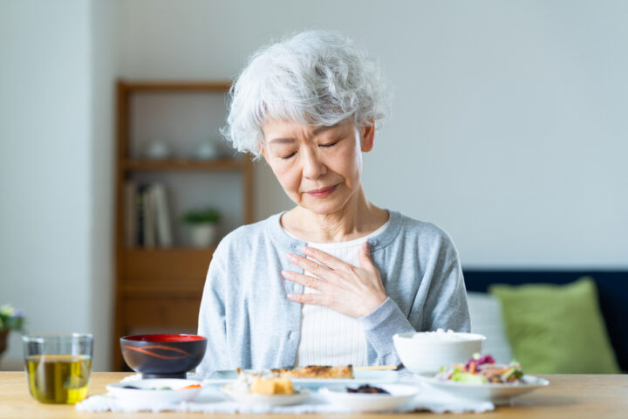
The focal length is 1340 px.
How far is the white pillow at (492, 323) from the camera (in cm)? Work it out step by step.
Endpoints: (479, 293), (497, 362)
Physical size ≈ 22.1 cm
Size in the image = √((497 − 479)² + (362 − 293)²) = 71 px
Depth = focal length × physical size / size in the image = 1340 × 22.1 / 71 = 417.1 cm
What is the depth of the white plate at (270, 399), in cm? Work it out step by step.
Endpoints: (222, 392), (308, 397)
Physical size ≈ 10.0 cm
Size in the image = √((308 − 222)² + (397 − 392)²) = 86 px
Depth = focal length × physical size / size in the image = 1340 × 10.0 / 86 = 155.8 cm
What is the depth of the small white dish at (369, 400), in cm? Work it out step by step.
Endpoints: (319, 393), (418, 389)
Physical size ≈ 11.4 cm
Size in the image = √((418 − 319)² + (393 − 389)²) = 99 px
Depth = focal length × physical size / size in the image = 1340 × 11.4 / 99 = 154.3 cm
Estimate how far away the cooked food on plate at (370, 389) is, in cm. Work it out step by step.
Endpoints: (346, 389), (386, 390)
Physical size ≈ 4.7 cm
Size in the image = √((386 − 346)² + (390 − 389)²) = 40 px
Depth = focal length × physical size / size in the image = 1340 × 4.7 / 40 = 157.4 cm
